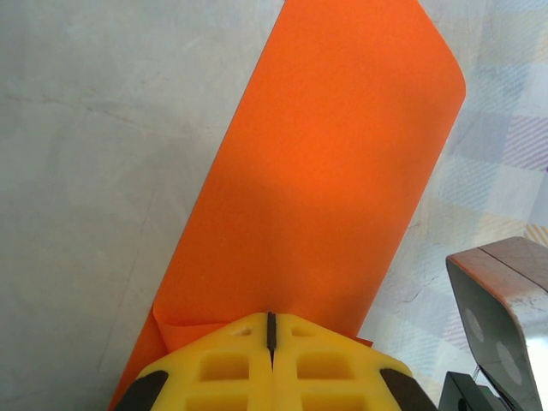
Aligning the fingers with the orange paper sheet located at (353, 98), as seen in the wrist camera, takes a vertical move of 5.8 centimetres up.
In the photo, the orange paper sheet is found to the right of the gripper.
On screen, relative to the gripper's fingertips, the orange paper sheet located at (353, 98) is higher.
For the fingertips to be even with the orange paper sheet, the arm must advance 2.9 centimetres.
